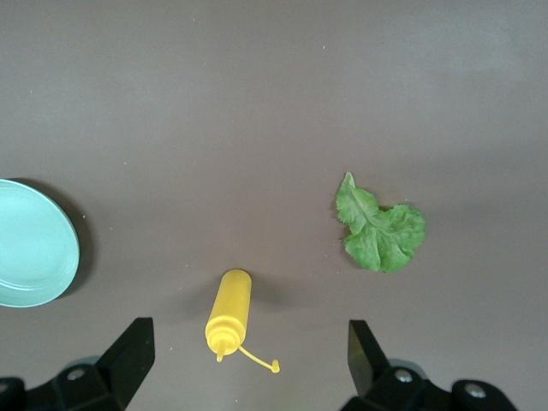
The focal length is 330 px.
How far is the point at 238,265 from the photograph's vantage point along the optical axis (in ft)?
1.684

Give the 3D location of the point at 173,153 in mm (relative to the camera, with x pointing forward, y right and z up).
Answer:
(467, -145, 75)

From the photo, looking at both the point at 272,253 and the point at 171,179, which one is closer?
the point at 171,179

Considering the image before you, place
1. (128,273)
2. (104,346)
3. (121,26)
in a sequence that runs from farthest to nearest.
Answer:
(104,346), (128,273), (121,26)

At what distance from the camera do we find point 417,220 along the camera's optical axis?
0.485 m

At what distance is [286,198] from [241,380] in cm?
33.4

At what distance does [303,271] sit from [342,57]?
0.314m

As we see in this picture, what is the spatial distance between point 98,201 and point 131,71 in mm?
191

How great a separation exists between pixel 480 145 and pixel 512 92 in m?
0.079

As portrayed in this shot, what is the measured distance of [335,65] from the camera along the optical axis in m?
0.440

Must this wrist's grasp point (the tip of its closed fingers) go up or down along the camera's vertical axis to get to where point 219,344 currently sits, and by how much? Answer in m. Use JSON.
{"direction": "down", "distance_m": 0.095}

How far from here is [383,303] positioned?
53.5 cm

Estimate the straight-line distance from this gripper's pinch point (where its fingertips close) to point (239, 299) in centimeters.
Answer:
27.8

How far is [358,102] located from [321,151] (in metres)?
0.083

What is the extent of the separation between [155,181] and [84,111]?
0.132 meters

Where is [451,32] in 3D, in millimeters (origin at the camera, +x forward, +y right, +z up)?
(432, 231, 229)

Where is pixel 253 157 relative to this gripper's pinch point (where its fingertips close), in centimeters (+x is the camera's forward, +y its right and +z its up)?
(30.6, -2.1, 13.0)

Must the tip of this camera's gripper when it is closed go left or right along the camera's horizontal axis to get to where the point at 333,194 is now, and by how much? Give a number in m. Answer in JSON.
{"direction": "right", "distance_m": 0.095}

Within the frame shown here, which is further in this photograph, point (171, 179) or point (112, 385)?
point (171, 179)

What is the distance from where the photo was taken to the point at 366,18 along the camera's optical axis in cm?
42.6

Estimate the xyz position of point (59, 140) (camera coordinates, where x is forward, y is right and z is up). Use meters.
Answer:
(0.460, -0.304, 0.093)

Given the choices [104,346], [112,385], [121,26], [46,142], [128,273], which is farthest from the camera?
[104,346]

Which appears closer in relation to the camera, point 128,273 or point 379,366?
point 379,366

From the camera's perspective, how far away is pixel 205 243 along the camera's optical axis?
0.503 metres

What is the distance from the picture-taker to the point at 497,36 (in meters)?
0.433

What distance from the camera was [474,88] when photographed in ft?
1.474

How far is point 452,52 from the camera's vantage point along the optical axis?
0.438m
